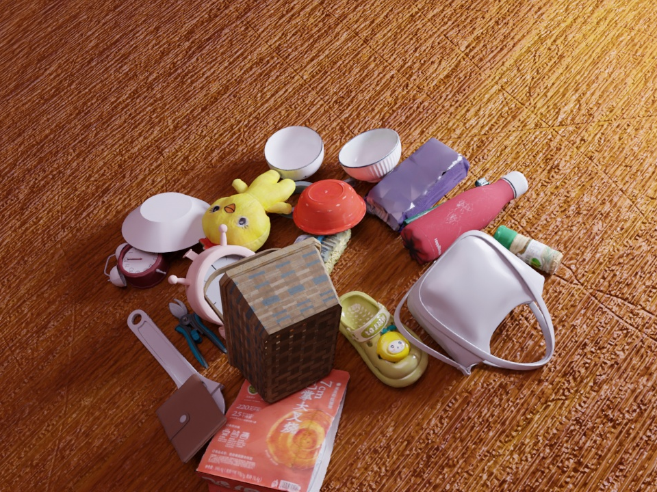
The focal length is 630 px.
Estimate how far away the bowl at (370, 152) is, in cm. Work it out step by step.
Endpoints: (338, 155), (400, 155)
Physical size: about 11.6 cm
Size in the image = 400 - 338 = 62 px
Depth = focal length * physical size / size in the image = 630 * 11.6 / 62 = 117.9 cm
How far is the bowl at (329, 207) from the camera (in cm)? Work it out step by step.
Endpoints: (293, 210), (366, 210)
Physical size: about 12.7 cm
Size in the image = 366 - 293 = 73 px
Depth = focal length * physical size / size in the image = 630 * 12.7 / 73 = 109.6 cm
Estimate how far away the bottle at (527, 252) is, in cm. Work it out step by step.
Endpoints: (493, 233), (558, 266)
Physical size: about 11.9 cm
Size in the image = sqrt((558 - 493)^2 + (266 - 233)^2) = 73 px
Depth = focal length * physical size / size in the image = 630 * 11.9 / 73 = 102.7 cm
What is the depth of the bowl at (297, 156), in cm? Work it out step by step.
Endpoints: (263, 153), (324, 153)
Physical size: about 11.7 cm
Size in the image = 324 - 263 = 61 px
Depth = focal length * physical size / size in the image = 630 * 11.7 / 61 = 120.8 cm
